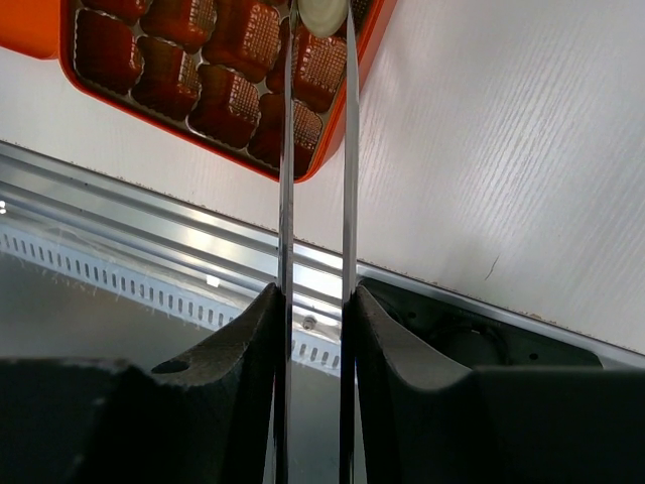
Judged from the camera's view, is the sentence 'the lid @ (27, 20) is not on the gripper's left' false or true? false
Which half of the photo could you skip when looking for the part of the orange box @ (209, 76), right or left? right
